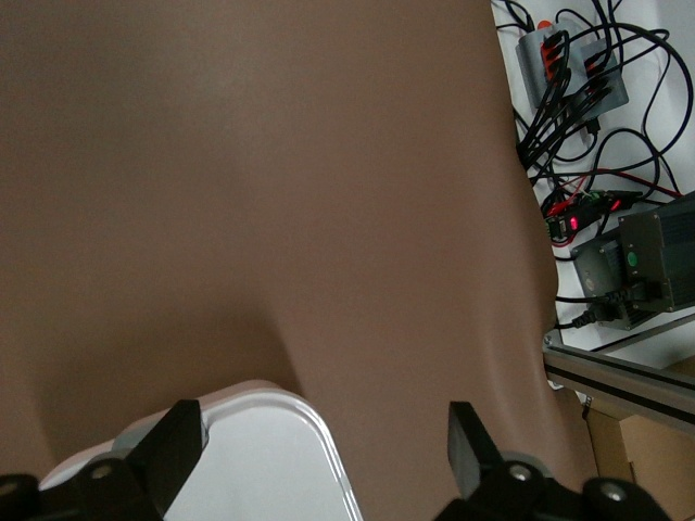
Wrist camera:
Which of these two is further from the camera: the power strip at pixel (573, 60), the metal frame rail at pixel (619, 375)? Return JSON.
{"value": "power strip"}
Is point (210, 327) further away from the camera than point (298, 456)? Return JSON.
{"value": true}
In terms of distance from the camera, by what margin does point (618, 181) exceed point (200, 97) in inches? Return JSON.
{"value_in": 6}
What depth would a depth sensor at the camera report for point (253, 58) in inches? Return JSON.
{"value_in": 19}
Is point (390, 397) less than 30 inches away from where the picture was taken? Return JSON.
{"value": true}
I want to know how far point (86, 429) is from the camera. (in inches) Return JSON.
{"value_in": 17}
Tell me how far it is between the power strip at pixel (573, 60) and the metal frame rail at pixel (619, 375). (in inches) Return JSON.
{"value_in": 16}
